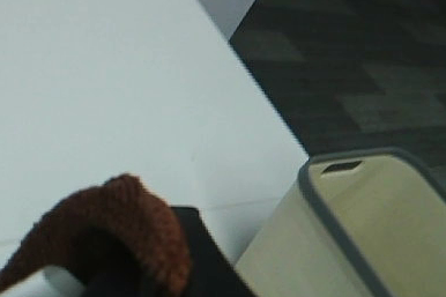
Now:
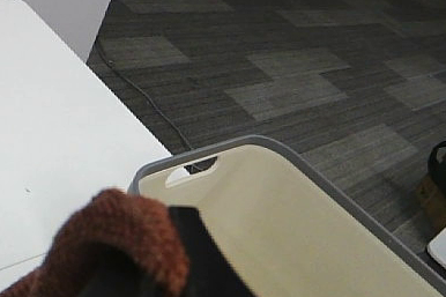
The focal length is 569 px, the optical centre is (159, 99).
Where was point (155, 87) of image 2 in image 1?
[268, 80]
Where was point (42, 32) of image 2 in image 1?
[204, 25]
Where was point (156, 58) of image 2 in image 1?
[273, 52]
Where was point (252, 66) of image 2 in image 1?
[366, 75]
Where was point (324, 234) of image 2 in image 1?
[442, 244]
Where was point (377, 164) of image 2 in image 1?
out of view
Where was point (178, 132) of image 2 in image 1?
hidden
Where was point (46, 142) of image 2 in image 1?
[207, 122]
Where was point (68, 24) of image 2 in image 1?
[216, 16]
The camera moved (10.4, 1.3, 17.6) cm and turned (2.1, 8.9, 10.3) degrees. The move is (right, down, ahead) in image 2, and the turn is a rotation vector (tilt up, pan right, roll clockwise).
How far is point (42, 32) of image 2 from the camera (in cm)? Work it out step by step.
In image 1: (204, 25)
Lens distortion: small
With the camera's turn undone = (204, 25) rotated by (-2.1, -8.9, -10.3) degrees = (104, 47)
Disparity in x = 104 - 42 = 62 px
Pixels from centre = 104 - 159 = -55 px
Depth = (focal length * move right - pixels from centre * move ahead) / disparity = (569 * 10.4 - (-55) * 17.6) / 62 = (5917.6 - (-968)) / 62 = 6885.6 / 62 = 111.1 cm
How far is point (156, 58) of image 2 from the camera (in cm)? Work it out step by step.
In image 1: (273, 52)
Lens distortion: small
With the camera's turn undone = (273, 52) rotated by (-2.1, -8.9, -10.3) degrees = (175, 62)
Disparity in x = 175 - 156 = 19 px
Pixels from centre = 175 - 159 = 16 px
Depth = (focal length * move right - pixels from centre * move ahead) / disparity = (569 * 10.4 - 16 * 17.6) / 19 = (5917.6 - 281.6) / 19 = 5636 / 19 = 296.6 cm
